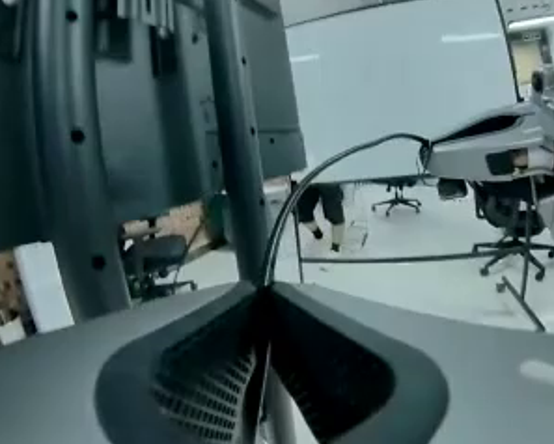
camera range to the surface at (x=187, y=58) = 0.4 meters
closest between the surface at (x=373, y=68) and the surface at (x=319, y=8) = the surface at (x=373, y=68)
nearer of the surface at (x=454, y=187) and the surface at (x=498, y=6) = the surface at (x=454, y=187)
camera range to the surface at (x=385, y=109) = 1.3 meters
the surface at (x=457, y=241) range from camera = 2.4 meters
the surface at (x=373, y=68) ↔ the surface at (x=457, y=241) distance = 1.9 meters
